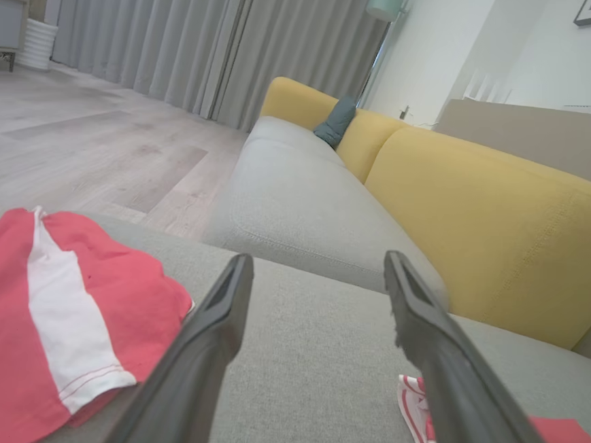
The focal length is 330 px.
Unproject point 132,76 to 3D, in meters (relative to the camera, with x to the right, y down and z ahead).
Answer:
(-1.639, -1.462, 3.463)

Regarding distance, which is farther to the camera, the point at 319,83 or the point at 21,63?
the point at 319,83

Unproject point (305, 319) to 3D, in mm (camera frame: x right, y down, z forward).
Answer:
(11, 110, 372)

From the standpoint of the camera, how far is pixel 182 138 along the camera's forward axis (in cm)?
248.4

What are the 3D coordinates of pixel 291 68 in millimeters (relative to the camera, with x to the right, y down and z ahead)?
(-39, -1604, 3553)

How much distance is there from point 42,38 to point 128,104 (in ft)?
2.499

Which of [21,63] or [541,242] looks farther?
[21,63]

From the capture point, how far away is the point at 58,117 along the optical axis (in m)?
1.880

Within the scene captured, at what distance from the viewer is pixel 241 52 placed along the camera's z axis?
3.464m

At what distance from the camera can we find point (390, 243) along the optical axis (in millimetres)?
801

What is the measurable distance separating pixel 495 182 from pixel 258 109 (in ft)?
10.472

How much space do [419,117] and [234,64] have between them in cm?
220.2

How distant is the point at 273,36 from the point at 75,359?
3.773m

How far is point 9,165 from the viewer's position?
1218 millimetres

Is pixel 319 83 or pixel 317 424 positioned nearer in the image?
pixel 317 424

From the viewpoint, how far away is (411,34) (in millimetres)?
2724

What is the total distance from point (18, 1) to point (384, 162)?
2.630m

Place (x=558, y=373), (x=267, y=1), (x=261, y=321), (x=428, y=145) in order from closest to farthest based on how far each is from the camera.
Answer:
(x=261, y=321) → (x=558, y=373) → (x=428, y=145) → (x=267, y=1)

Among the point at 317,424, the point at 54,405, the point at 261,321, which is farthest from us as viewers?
the point at 261,321

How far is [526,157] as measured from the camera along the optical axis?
1.130 m

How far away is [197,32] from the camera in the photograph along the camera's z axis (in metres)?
3.356

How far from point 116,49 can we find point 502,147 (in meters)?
3.587

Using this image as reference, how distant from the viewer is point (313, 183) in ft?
3.380
